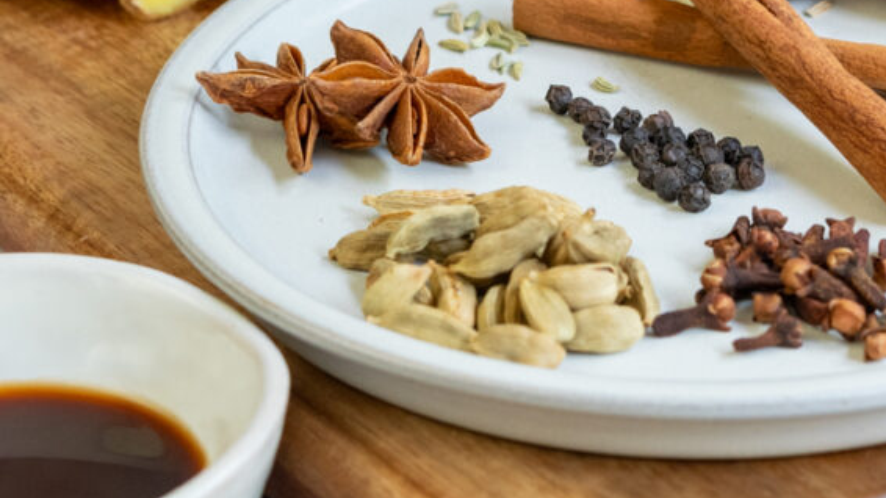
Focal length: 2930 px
depth of the pile of spices at column 825, row 288
49.2 cm.
Depth-wise, which is further back, the spot at pixel column 617, row 75 or the spot at pixel column 615, row 328?
The spot at pixel column 617, row 75.
Let me know the depth of the cinnamon stick at column 791, row 54.
54.5 cm.
The star anise pod at column 290, row 99 — depth?
53.6 cm.
Between the star anise pod at column 290, row 99 and the pile of spices at column 825, row 288, how far is it?
10.7 cm.
What's the range from the camera to the spot at pixel column 312, row 101?
53.4 cm.
From the spot at pixel column 312, row 101, how far is the cinnamon stick at column 791, row 54?
8.9 cm.
At what distance from the camera does the spot at pixel column 838, row 362 appear?
48.3 cm.
